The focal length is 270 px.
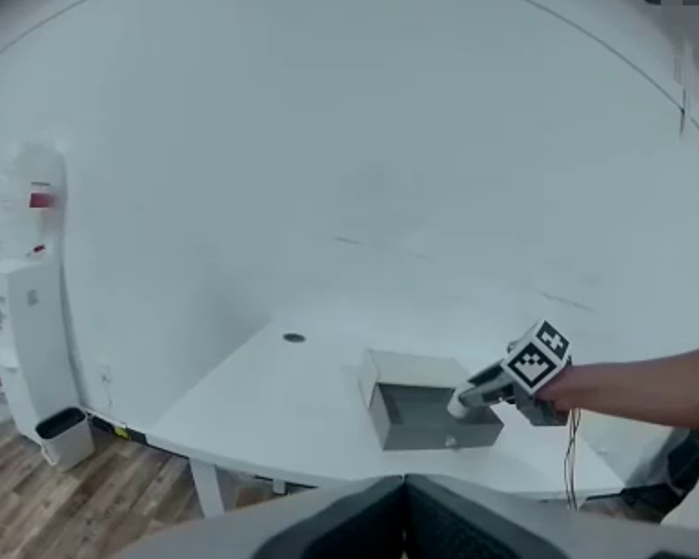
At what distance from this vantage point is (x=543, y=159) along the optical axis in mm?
772

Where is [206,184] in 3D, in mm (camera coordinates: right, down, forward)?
(-459, -314, 871)

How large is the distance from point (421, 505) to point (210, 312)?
0.980 m

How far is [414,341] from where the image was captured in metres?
0.875

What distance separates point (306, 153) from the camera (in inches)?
33.05

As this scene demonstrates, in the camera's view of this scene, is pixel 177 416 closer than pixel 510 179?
Yes

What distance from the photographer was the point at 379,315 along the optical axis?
0.876 meters

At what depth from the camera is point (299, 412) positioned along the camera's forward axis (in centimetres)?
45.2

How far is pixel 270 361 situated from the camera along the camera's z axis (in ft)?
2.048

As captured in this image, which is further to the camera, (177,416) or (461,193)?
(461,193)

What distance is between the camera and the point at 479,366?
0.805 metres

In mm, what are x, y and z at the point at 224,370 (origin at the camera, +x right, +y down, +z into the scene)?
(-268, 180, 545)

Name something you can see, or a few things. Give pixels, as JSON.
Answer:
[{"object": "water dispenser", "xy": [26, 315]}]

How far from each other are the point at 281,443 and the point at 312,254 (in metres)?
0.598

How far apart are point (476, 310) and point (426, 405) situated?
49.4 centimetres

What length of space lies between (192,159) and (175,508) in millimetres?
1232

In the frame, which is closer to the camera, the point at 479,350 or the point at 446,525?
the point at 446,525

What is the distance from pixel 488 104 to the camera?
772 mm
